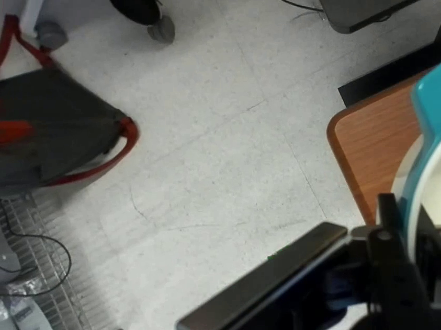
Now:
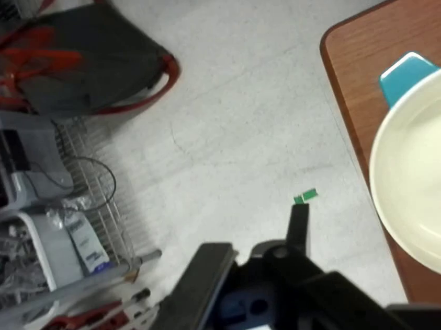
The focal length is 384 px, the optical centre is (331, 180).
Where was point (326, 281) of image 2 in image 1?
on the gripper
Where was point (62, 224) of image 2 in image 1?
[7, 314]
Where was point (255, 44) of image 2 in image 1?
[218, 104]
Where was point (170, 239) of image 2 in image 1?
[134, 316]
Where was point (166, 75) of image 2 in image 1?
[123, 139]
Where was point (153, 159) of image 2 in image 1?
[111, 228]
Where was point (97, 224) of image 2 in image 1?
[49, 309]
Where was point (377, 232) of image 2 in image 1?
hidden
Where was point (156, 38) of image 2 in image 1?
[111, 103]
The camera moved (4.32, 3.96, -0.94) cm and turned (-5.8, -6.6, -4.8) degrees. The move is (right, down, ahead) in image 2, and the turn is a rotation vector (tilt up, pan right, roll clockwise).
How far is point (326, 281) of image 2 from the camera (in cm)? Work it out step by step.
Match in image 1: it moves with the camera, so can't triangulate
Depth ≈ 9.7 cm
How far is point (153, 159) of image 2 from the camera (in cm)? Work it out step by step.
Match in image 1: (111, 228)
Lens distortion: small
Without the rotation = (111, 228) rotated by (5.8, 6.6, 4.8) degrees = (166, 172)
Parallax in x = 166 - 153 = 13 px
Pixels from centre = 166 - 331 = -165 px
Depth = (focal length · move right - pixels from centre · move ahead) / parallax = (384 · 4.32 - (-165) · (-0.94)) / 13 = (1658.88 - 155.1) / 13 = 1503.78 / 13 = 115.7 cm
